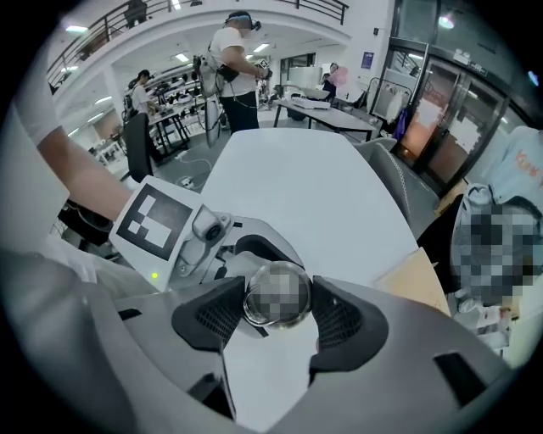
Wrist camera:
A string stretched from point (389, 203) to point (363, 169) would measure 17.0 centimeters.
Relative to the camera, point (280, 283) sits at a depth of 9.2 centimeters.
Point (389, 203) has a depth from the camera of 31.9 centimeters.
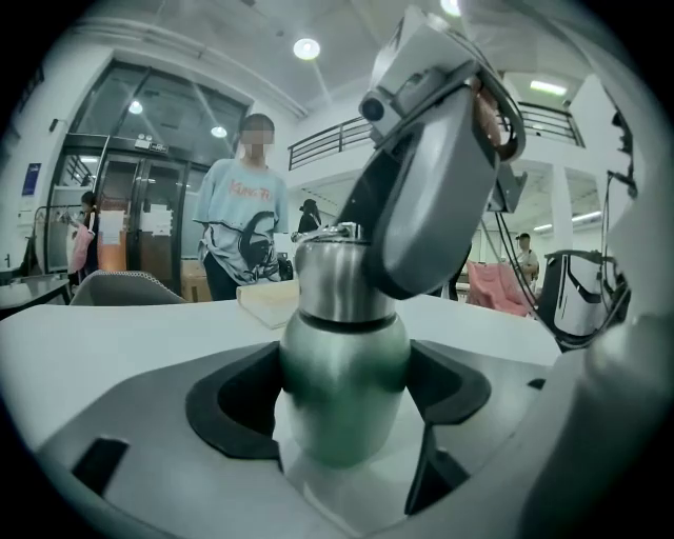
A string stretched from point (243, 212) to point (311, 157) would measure 339.4 centimeters.
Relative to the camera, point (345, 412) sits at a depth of 6.4 centimeters.
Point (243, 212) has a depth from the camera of 65.6 centimeters.
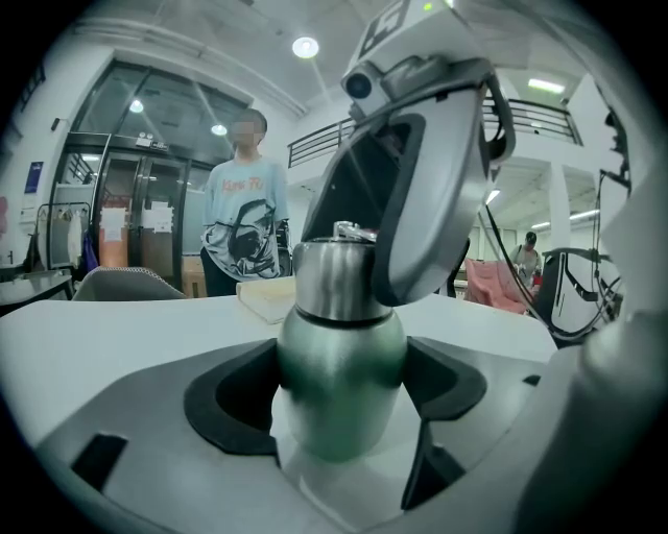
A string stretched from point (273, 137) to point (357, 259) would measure 459.7 centimeters.
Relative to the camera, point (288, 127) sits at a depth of 332.0 centimeters.
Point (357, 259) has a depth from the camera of 6.3 centimeters.
